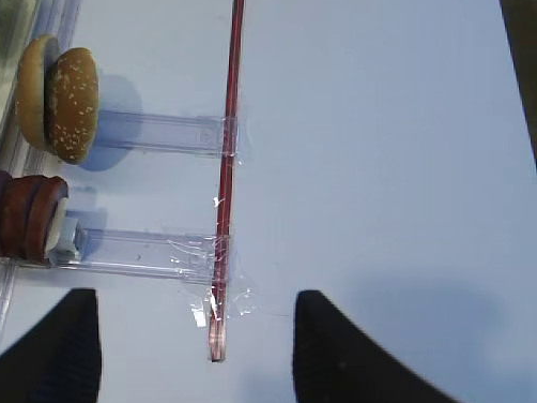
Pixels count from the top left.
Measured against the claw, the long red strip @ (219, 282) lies right.
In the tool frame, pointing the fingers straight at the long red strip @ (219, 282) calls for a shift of 0.7in right and 5.8in down.
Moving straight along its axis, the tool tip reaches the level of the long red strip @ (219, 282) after 9.9in.
